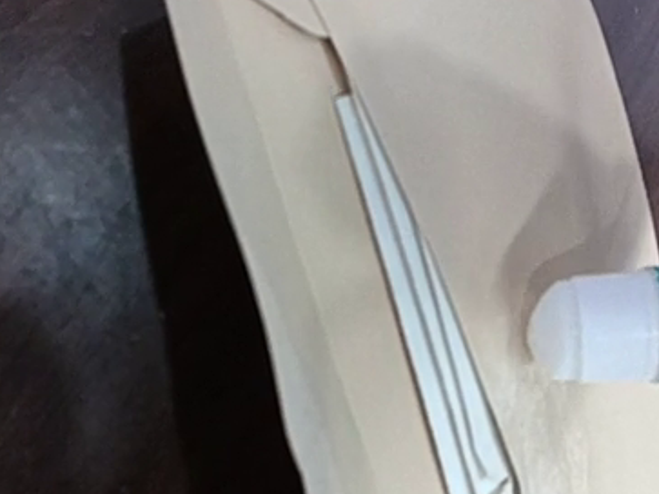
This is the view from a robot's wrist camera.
Question: Order the point at (462, 237) and the point at (171, 456) by distance to the camera: which is closest? Answer in a sentence.
Answer: Of the point at (462, 237) and the point at (171, 456), the one in front from the camera's view is the point at (171, 456).

Question: Tell me the distance from the camera to the point at (465, 422). Answer in a sentence.
Answer: The distance between the lens and the point at (465, 422) is 11.9 cm.

Question: What's the depth of the point at (434, 62) in this frame? Answer in a sentence.
Answer: The camera sees the point at (434, 62) at a depth of 12.4 cm.

